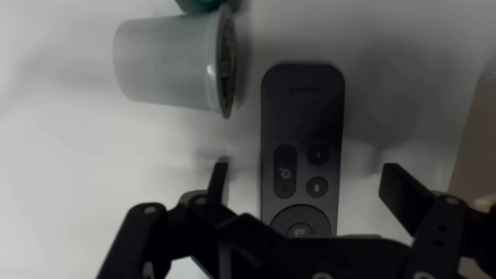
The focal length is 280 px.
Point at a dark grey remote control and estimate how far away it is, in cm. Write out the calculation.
Pixel: (302, 112)
Opposite edges: (260, 149), (341, 150)
Size in pixels = sqrt((341 - 260)**2 + (150 - 149)**2) = 81 px
Actual size ~ 4.7 cm
Depth = focal length * actual size / size in pixels = 280 * 4.7 / 81 = 16.2 cm
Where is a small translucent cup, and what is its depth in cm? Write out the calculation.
Pixel: (166, 64)
Opposite edges: (112, 61), (236, 61)
Size in pixels = 236 - 112 = 124 px
Actual size ~ 5.8 cm
Depth = focal length * actual size / size in pixels = 280 * 5.8 / 124 = 13.1 cm
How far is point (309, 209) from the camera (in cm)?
17.1
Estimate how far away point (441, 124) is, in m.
0.172
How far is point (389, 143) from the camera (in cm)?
17.3
